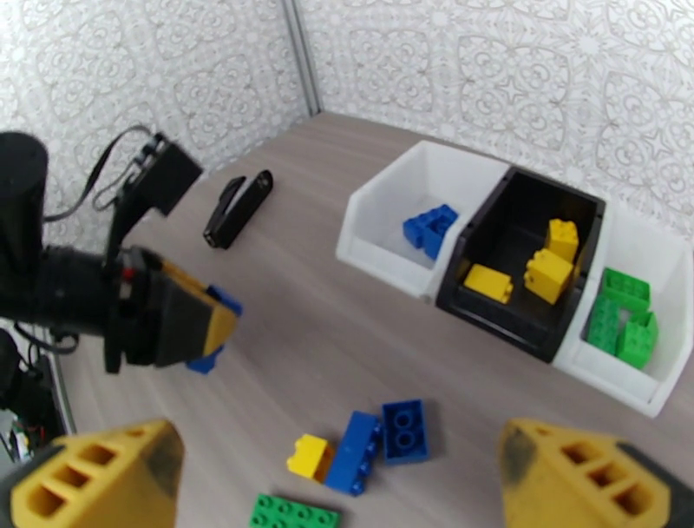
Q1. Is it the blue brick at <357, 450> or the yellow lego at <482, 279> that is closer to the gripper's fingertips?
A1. The blue brick.

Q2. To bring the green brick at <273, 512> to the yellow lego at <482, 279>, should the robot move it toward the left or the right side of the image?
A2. Right.

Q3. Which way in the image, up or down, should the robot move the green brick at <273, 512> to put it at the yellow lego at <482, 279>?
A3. Up.

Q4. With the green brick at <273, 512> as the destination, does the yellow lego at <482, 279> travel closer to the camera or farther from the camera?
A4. Closer.

